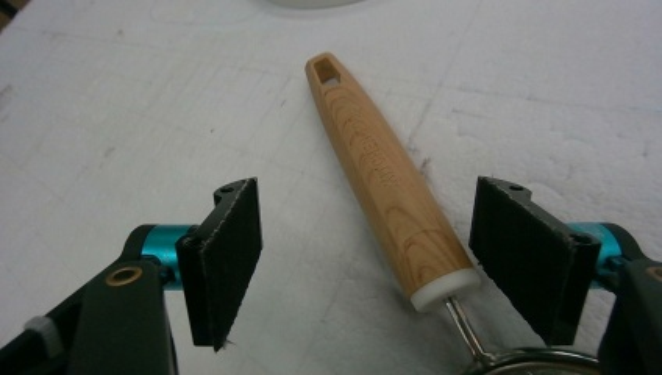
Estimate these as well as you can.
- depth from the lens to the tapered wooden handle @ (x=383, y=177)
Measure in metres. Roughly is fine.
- 0.12 m
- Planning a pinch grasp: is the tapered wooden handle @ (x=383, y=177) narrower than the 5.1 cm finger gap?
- yes
